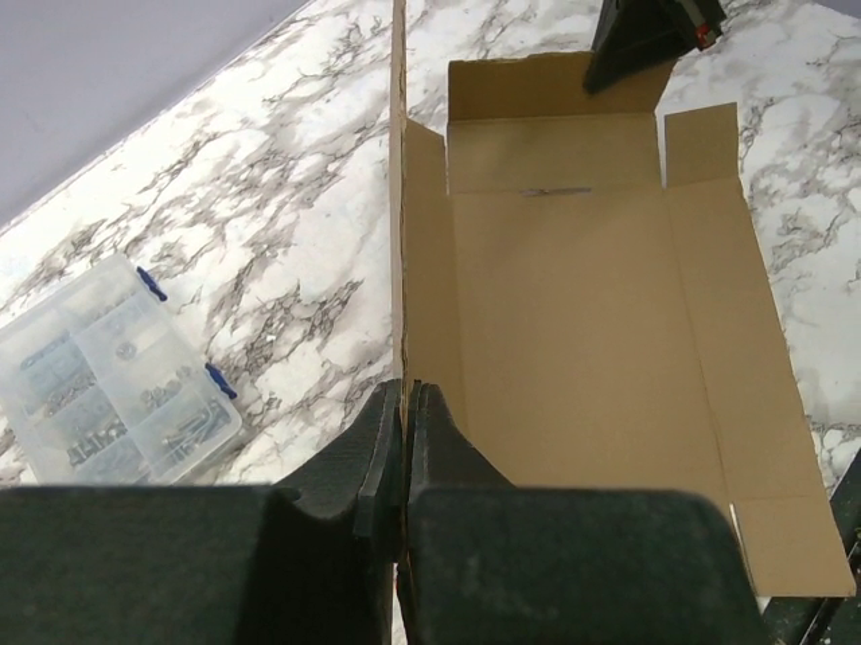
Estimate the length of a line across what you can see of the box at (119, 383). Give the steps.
Actual size ≈ 13.7 cm
Opposite edges: (24, 448), (184, 341)
Size in pixels = √((184 - 24)² + (448 - 341)²) = 192 px
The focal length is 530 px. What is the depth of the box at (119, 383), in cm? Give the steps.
Depth = focal length × actual size / size in pixels = 530 × 13.7 / 192 = 37.8 cm
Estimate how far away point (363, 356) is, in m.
0.432
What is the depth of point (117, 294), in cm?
42.8
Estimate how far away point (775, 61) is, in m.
0.529
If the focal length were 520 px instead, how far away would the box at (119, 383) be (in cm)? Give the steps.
Depth = focal length × actual size / size in pixels = 520 × 13.7 / 192 = 37.1 cm
